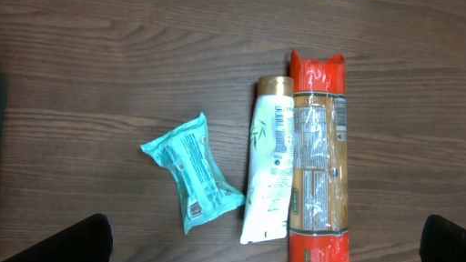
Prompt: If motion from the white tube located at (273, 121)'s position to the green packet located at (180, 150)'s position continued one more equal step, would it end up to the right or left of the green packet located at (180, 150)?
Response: Left

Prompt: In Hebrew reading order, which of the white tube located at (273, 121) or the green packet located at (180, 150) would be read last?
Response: The green packet

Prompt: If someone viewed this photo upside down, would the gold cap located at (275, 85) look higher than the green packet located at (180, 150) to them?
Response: No

